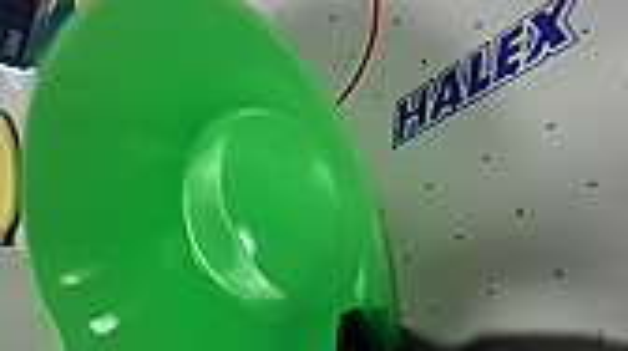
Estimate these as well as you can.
The distance between the lens and point column 469, row 147 is 14.5 cm.
The camera depth at point column 424, row 289 is 15.6 cm.
Looking at point column 577, row 61 and point column 199, row 177, the one further back is point column 199, row 177.
Point column 424, row 289 lies at a distance from point column 577, row 61 of about 11.0 cm.
The camera depth at point column 151, row 289 is 17.9 cm.
